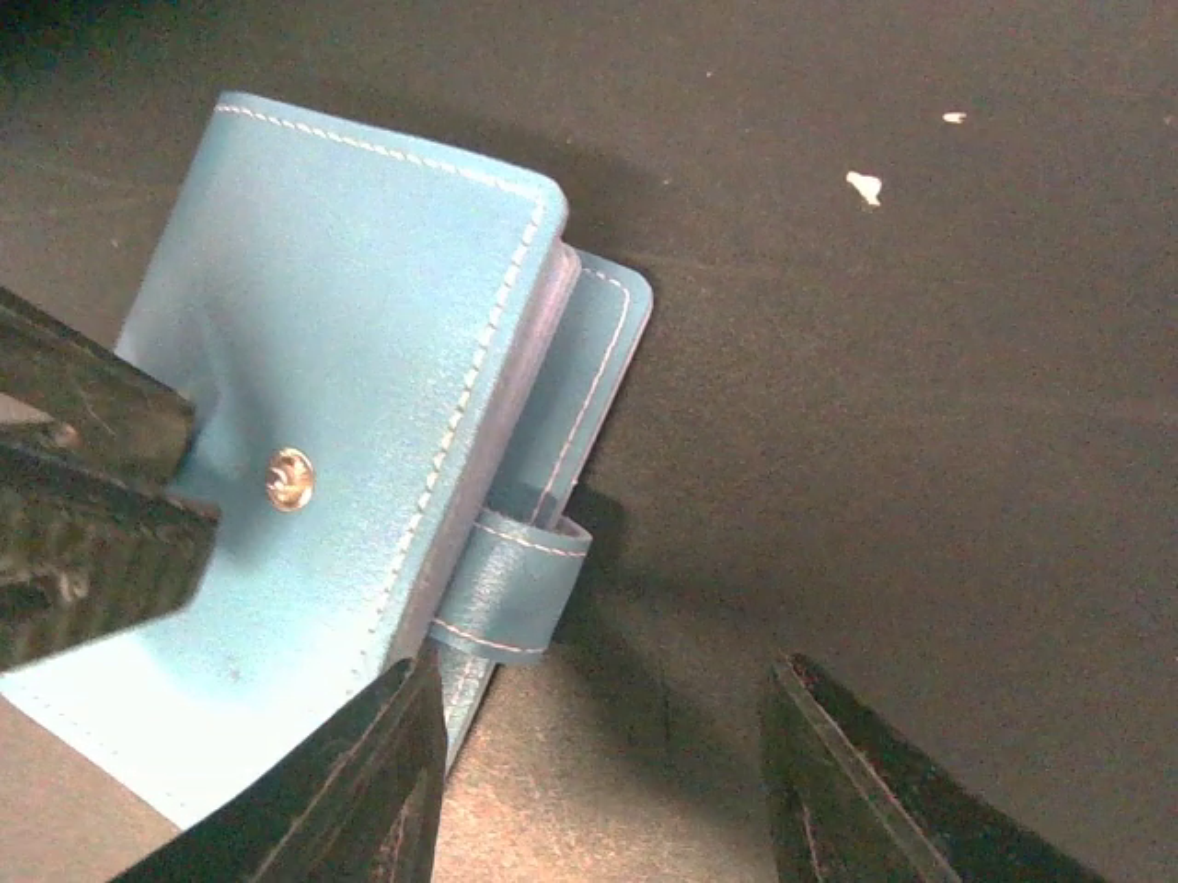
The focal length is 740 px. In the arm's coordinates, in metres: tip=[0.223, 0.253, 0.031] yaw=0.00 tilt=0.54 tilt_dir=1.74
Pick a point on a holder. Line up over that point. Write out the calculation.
Holder: at (350, 425)
Going straight down, the gripper lands at: (609, 651)
Error right in the image ≈ -0.036 m
Error up in the image ≈ 0.036 m
Image right, in the arm's axes = (cos(yaw), sin(yaw)) = (cos(0.00), sin(0.00)) = (1.000, 0.000)
Image up, in the arm's axes = (-sin(yaw), cos(yaw)) = (0.000, 1.000)
Move = error right * image right + error up * image up = -0.036 * (1.000, 0.000) + 0.036 * (0.000, 1.000) = (-0.036, 0.036) m
Goal = tip + move = (0.223, 0.253) + (-0.036, 0.036) = (0.187, 0.289) m
Length of the move = sqrt((-0.036)^2 + 0.036^2) = 0.051 m
Lined up before moving (within 0.02 m)? 0.051 >= 0.02, so no
